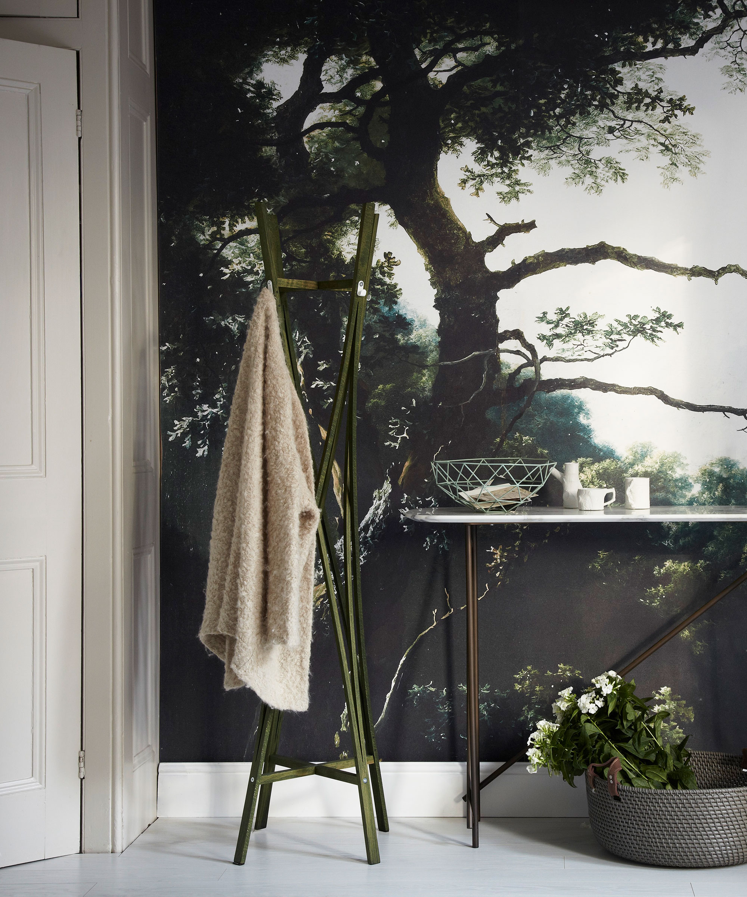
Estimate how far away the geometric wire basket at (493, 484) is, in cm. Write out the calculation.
Endpoints: (431, 467), (554, 467)
True size ≈ 35.7 cm
Size in pixels = 554 - 431 = 123 px
Focal length ≈ 770 px
Depth = focal length · true size / size in pixels = 770 · 35.7 / 123 = 223.5 cm
